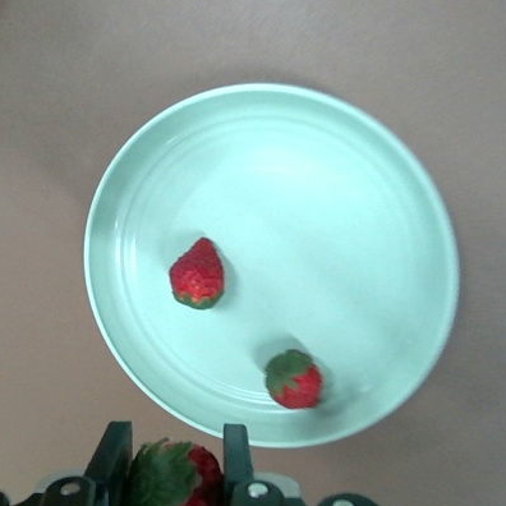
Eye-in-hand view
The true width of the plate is 19.9 centimeters.
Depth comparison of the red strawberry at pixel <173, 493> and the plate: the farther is the plate.
